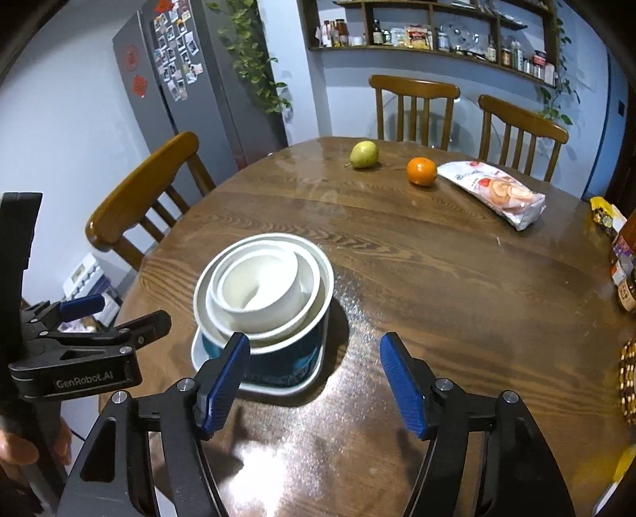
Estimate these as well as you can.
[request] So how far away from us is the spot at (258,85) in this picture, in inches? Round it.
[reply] Roughly 38 in from the viewpoint.
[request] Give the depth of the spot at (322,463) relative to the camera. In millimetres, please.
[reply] Estimated at 172 mm.
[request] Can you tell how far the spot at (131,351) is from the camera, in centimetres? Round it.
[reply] Estimated at 9 cm.
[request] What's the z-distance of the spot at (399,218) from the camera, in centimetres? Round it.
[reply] Somewhere near 36 cm.
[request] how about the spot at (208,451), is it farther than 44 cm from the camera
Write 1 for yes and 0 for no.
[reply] 0
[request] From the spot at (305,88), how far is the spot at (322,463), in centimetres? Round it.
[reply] Roughly 146 cm in a straight line.
